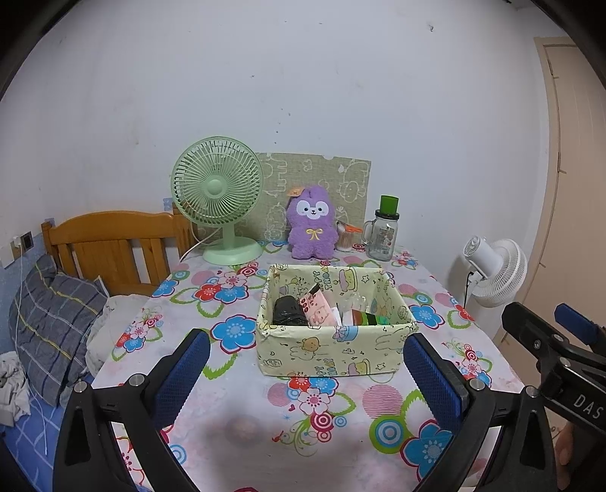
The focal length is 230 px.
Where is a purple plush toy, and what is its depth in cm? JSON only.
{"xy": [312, 227], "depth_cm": 62.8}
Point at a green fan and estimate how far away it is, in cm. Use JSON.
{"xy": [218, 196], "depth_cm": 47.0}
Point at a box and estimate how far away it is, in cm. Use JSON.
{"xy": [333, 352], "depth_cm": 26.5}
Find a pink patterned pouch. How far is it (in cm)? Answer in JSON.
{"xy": [319, 310], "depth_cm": 32.1}
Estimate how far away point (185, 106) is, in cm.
53.8
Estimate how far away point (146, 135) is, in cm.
55.5
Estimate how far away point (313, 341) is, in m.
0.251
